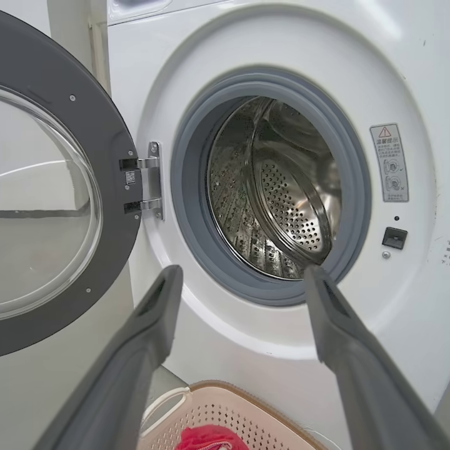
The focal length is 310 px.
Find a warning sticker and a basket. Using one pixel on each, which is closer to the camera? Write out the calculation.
Warning sticker: pixel (385, 133), depth ≈ 32.0 cm
Basket: pixel (215, 404), depth ≈ 53.7 cm
Compare the depths: 32.0 < 53.7
Answer: warning sticker
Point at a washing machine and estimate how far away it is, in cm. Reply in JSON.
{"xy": [285, 144], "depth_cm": 74.1}
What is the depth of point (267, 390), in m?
0.51
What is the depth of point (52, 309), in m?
0.48
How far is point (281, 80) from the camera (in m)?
0.37
